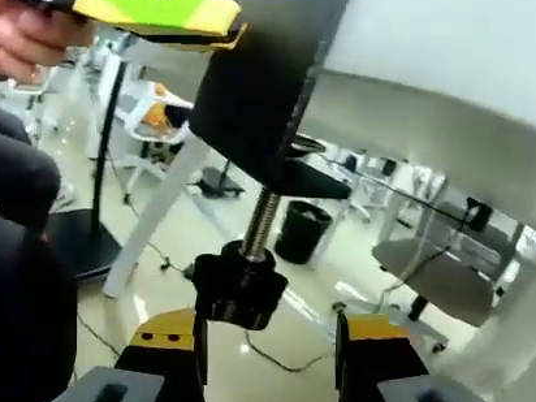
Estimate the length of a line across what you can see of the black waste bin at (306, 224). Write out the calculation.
Actual size ~ 20.6 cm
Edges: (283, 224), (318, 241)
Size in the image = sqrt((318 - 283)**2 + (241 - 224)**2) = 39 px
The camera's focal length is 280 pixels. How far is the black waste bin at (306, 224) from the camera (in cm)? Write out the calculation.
Depth = focal length * actual size / size in the image = 280 * 20.6 / 39 = 147.9 cm
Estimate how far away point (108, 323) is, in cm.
62.8
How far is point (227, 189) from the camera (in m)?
1.945
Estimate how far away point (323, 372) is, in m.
0.739
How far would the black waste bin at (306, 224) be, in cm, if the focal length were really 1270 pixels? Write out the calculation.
Depth = focal length * actual size / size in the image = 1270 * 20.6 / 39 = 670.8 cm
